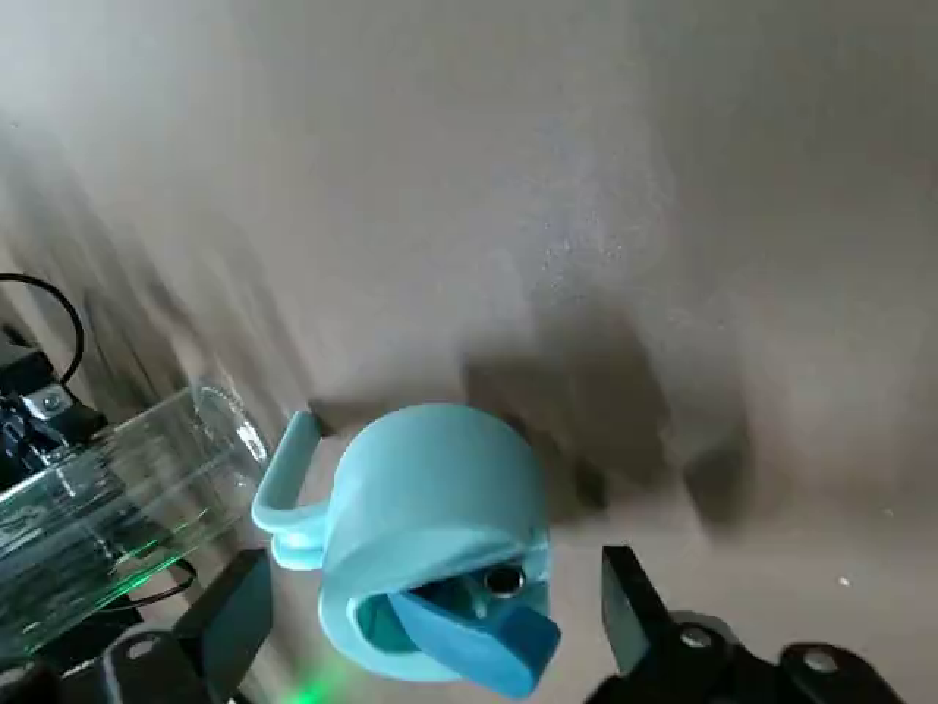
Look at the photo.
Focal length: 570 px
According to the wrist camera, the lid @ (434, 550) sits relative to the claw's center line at 1.3 centimeters up.
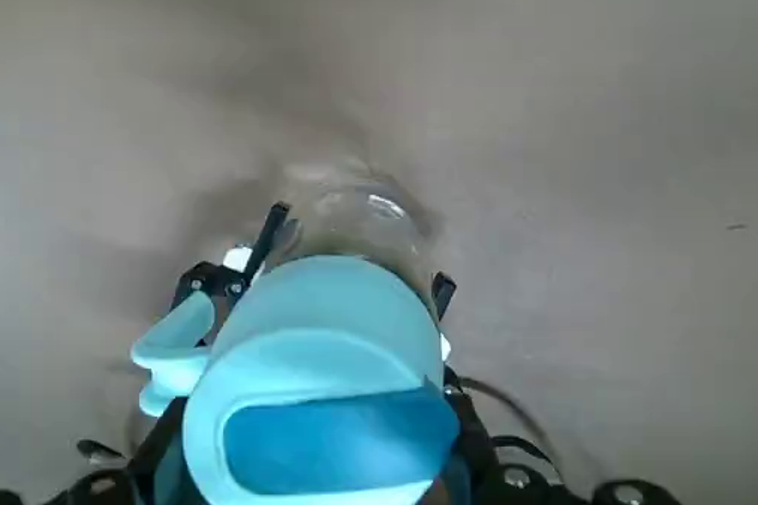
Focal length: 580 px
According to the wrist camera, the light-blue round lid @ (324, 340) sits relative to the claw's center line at 3.1 centimeters up.
